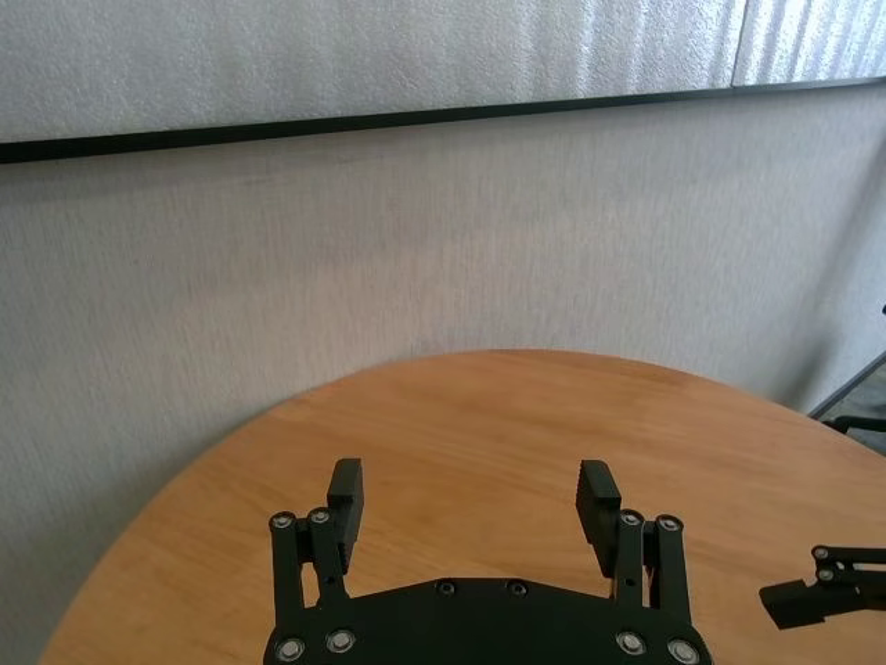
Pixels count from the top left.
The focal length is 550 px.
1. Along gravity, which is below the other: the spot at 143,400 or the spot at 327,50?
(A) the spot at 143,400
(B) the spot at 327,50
(A) the spot at 143,400
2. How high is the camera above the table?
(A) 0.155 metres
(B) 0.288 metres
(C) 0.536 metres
(B) 0.288 metres
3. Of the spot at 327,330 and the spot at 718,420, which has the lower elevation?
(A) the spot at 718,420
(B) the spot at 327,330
(A) the spot at 718,420
